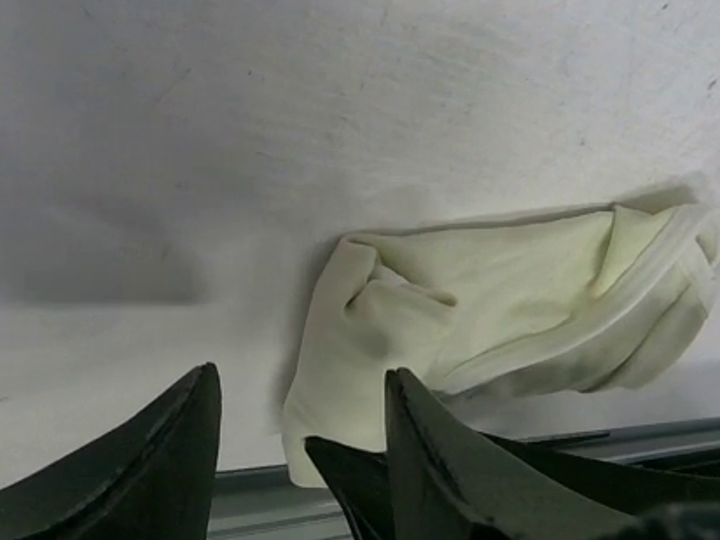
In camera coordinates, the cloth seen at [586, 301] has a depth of two hundred six millimetres.
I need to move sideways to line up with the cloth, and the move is eighty-two millimetres to the right.
